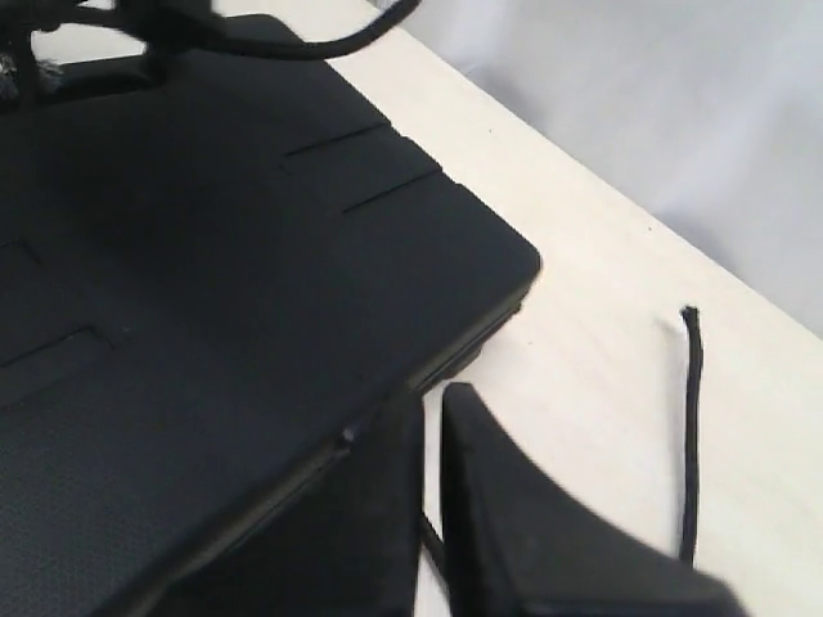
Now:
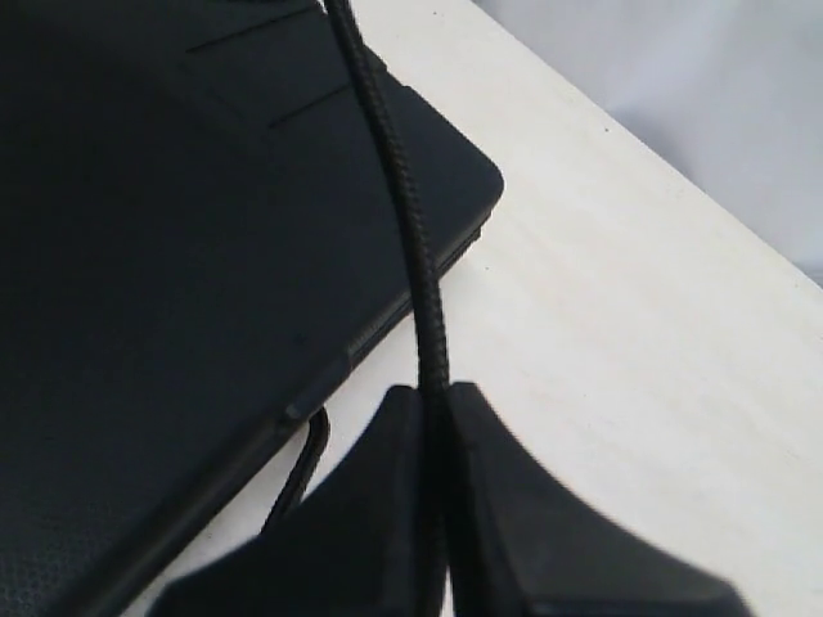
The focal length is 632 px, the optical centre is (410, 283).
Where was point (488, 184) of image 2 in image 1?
[526, 262]
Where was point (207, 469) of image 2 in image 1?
[280, 471]
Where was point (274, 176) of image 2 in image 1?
[345, 249]
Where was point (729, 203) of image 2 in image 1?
[776, 298]
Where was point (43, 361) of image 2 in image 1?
[163, 376]
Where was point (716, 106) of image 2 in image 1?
[754, 206]
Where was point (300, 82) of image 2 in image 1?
[369, 179]
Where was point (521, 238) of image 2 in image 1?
[564, 319]
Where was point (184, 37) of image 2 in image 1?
[281, 145]
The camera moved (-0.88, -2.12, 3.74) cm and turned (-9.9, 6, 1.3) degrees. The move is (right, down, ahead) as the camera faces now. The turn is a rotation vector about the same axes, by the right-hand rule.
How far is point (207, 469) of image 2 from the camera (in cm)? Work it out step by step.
Match in image 1: (280, 471)
Lens distortion: small
Without the rotation = (280, 471) rotated by (9.9, -6, -1.3) degrees = (218, 364)
Shift in y = 364 - 469 = -105 px
Pixels from centre = 364 - 283 = 81 px
Depth = (focal length * move down - pixels from centre * move ahead) / shift = (632 * (-2.12) - 81 * 3.74) / (-105) = (-1339.84 - 302.94) / (-105) = -1642.78 / (-105) = 15.6 cm
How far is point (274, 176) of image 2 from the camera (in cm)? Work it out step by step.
Match in image 1: (345, 249)
Lens distortion: small
Without the rotation = (345, 249) rotated by (9.9, -6, -1.3) degrees = (272, 138)
Shift in y = 138 - 176 = -38 px
Pixels from centre = 138 - 283 = -145 px
Depth = (focal length * move down - pixels from centre * move ahead) / shift = (632 * (-2.12) - (-145) * 3.74) / (-38) = (-1339.84 - (-542.3)) / (-38) = -797.54 / (-38) = 21.0 cm
